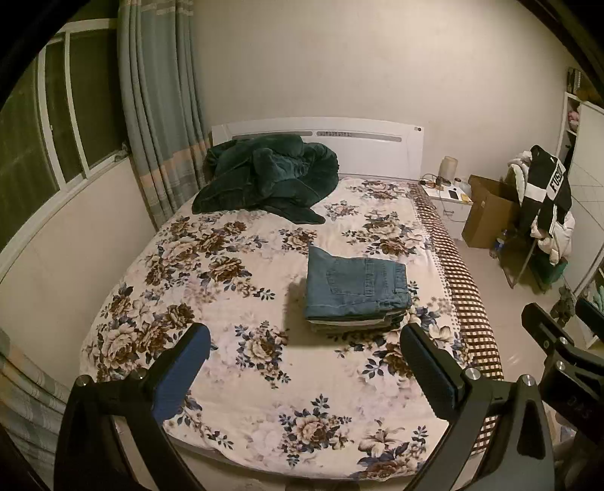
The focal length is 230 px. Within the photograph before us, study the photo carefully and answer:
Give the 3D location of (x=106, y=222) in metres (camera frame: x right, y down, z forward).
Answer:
(-1.230, -0.217, 1.037)

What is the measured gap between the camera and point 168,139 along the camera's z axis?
133.7 cm

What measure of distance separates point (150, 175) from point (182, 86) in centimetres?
79.8

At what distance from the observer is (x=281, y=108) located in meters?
1.651

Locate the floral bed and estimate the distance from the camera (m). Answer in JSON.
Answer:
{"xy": [234, 381], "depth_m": 0.651}

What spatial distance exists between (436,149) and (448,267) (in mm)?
1332

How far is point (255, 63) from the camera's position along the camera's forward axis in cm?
138.8

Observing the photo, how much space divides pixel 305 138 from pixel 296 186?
2.319 feet

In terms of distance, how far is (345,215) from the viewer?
134.8cm

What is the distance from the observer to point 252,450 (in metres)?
0.497

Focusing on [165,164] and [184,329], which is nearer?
[184,329]

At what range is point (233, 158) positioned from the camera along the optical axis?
153.2 centimetres

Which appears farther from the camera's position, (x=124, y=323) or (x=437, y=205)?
(x=437, y=205)

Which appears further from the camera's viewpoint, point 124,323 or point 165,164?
point 165,164

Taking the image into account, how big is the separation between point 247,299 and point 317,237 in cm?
49.7

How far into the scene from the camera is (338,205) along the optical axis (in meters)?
1.453

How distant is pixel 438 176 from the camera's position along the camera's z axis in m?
1.809

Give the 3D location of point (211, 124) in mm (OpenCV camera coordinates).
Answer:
(-858, -1227, 1766)
